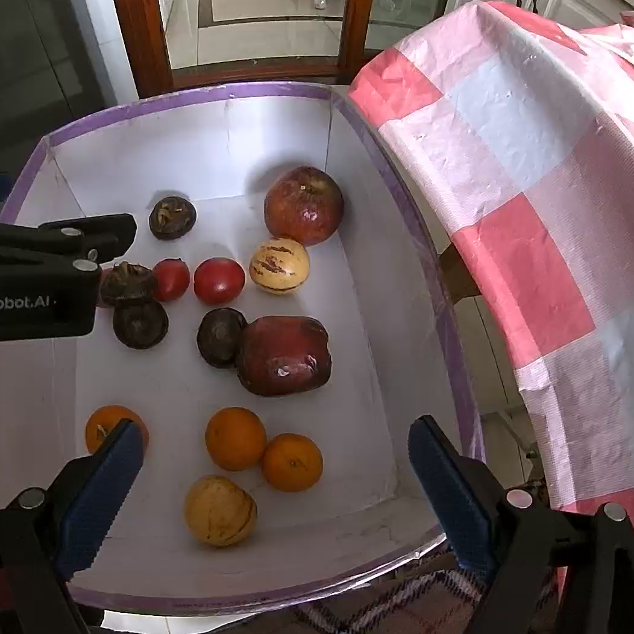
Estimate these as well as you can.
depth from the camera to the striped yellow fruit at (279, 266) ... 26.2 cm
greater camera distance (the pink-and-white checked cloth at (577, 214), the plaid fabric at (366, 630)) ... the plaid fabric
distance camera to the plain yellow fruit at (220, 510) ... 19.3 cm
